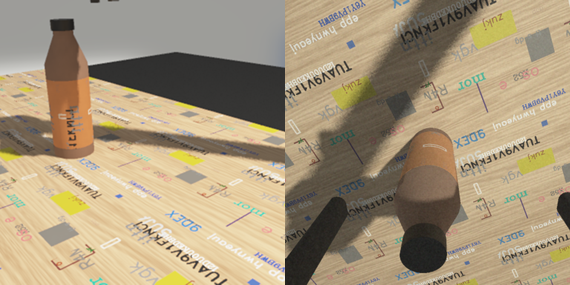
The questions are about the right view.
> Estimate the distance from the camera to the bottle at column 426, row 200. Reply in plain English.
About 0.182 m.
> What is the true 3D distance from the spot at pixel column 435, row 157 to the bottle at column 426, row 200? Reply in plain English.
~0.058 m
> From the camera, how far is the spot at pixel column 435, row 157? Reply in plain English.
It's roughly 0.231 m from the lens.
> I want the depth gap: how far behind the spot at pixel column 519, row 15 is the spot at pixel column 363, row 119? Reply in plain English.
My estimate is 0.052 m.
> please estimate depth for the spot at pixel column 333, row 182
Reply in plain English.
About 0.351 m from the camera.
